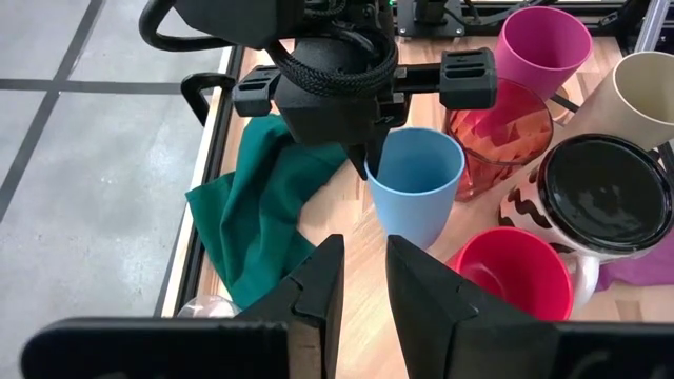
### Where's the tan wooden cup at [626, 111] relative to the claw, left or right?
right

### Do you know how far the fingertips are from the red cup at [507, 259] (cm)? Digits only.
24.2

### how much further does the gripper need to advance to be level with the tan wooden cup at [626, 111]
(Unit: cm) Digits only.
18.4

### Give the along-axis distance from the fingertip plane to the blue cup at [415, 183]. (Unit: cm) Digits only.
23.7

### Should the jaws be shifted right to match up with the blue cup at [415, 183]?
yes

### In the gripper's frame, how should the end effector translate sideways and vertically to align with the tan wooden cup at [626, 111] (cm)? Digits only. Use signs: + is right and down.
22.2, -2.4

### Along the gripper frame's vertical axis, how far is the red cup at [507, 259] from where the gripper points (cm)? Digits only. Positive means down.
10.4

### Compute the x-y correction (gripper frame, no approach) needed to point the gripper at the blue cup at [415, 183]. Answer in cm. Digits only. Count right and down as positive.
6.7, 5.6

